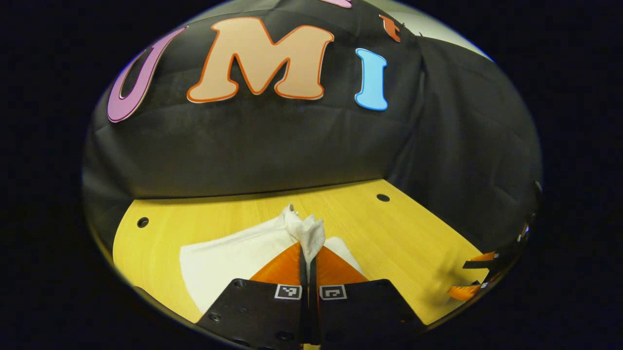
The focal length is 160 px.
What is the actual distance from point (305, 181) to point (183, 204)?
426mm

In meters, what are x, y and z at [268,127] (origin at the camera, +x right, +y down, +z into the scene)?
(-0.109, -0.148, 0.367)

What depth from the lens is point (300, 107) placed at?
1.220 feet

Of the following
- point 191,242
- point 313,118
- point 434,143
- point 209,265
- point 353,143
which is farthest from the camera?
point 434,143

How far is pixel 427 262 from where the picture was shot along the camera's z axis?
26.8 cm

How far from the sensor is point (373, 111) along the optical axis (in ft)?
1.597

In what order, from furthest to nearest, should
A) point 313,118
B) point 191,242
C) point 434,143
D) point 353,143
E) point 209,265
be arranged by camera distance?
point 434,143 > point 353,143 > point 313,118 > point 191,242 > point 209,265

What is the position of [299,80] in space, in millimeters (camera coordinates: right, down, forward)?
(-30, -286, 327)

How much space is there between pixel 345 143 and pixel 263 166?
281mm

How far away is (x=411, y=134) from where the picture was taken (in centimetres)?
66.4

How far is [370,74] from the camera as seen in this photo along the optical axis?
0.396 meters

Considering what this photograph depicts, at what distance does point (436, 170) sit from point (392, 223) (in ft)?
1.739

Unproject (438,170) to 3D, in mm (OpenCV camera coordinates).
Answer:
(691, -52, 638)

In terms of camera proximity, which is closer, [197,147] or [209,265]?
[209,265]

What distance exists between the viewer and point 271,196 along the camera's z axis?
494 millimetres

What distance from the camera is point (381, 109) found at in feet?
1.631

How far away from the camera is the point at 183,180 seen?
334 mm

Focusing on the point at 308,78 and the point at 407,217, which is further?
the point at 407,217

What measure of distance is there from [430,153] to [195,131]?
39.67 inches

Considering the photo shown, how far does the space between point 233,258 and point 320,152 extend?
0.406 m

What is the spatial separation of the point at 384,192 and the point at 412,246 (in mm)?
312

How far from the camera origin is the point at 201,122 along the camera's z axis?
27.6cm

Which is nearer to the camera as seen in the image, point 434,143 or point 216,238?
point 216,238
